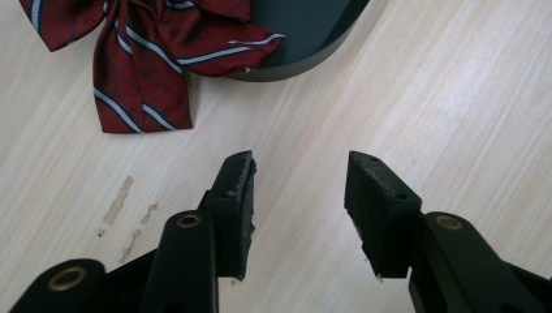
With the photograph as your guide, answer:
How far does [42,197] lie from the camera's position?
0.682 feet

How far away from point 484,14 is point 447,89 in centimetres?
5.8

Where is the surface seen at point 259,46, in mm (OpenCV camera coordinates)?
(-10, -72, 185)

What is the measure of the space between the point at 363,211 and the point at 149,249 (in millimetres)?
173

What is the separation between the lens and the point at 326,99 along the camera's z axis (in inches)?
7.83

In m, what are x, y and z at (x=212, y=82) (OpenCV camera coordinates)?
(-0.044, -0.053, 0.202)

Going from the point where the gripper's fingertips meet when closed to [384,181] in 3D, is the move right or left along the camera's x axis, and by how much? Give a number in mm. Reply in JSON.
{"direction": "right", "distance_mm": 21}

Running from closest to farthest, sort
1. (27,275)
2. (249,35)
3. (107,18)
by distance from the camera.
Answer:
(107,18) → (249,35) → (27,275)

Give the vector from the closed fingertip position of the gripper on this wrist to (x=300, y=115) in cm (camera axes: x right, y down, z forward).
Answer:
(0.7, -3.5, 8.7)

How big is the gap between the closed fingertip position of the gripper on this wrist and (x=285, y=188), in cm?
8.9

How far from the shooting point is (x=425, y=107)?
0.196 metres

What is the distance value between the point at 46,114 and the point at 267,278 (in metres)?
0.203

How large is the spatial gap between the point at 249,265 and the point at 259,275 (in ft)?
0.034

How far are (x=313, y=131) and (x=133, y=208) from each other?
0.464ft

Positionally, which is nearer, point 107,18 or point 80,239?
point 107,18

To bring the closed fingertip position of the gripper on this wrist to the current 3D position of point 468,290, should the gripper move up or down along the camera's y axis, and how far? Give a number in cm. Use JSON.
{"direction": "down", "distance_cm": 1.7}

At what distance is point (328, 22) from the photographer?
197 millimetres

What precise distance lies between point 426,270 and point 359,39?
0.567 ft

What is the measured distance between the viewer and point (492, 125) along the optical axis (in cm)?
19.4

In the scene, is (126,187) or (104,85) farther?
(126,187)

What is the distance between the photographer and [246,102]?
0.201 metres

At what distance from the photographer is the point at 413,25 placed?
196 mm

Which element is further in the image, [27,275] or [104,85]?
[27,275]

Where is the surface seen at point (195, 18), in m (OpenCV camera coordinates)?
(-0.048, -0.084, 0.171)

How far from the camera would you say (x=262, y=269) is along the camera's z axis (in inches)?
7.88

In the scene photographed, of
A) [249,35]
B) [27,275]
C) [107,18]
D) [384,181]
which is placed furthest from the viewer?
[27,275]

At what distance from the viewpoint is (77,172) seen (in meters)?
0.207
